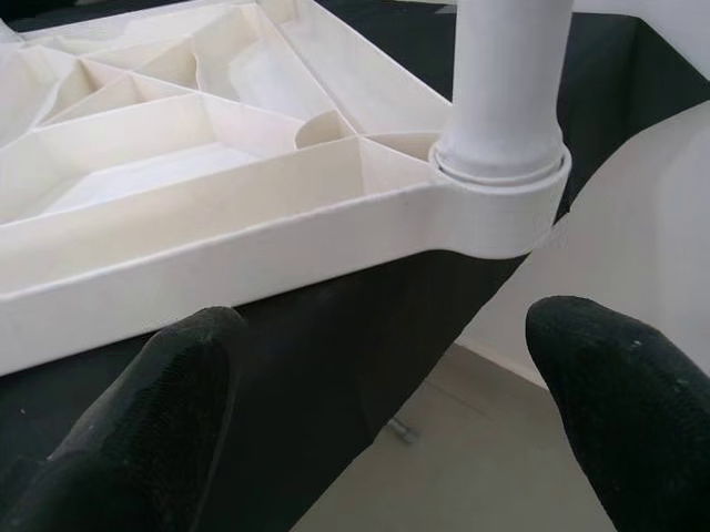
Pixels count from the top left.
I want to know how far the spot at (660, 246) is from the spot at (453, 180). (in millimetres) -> approx 534 millimeters
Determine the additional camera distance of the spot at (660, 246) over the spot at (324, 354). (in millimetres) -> That's about 381 millimeters.
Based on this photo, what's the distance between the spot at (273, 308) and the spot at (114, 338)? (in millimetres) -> It's about 66 millimeters.
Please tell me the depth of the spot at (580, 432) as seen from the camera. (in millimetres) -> 81 millimeters or so.
